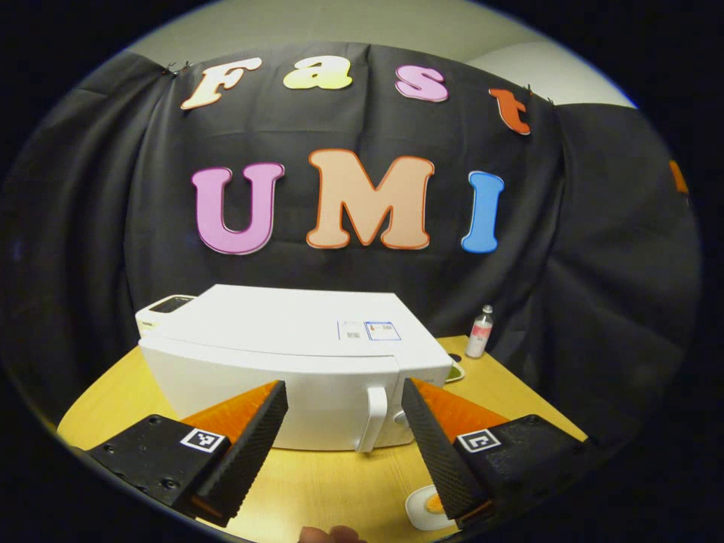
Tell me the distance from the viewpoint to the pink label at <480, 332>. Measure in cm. 60.7
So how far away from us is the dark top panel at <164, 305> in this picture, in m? 0.479
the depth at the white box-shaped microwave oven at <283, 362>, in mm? 233
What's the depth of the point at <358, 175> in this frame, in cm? 59.8
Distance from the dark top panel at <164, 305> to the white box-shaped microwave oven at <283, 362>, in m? 0.504
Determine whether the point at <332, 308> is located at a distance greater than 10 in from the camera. yes
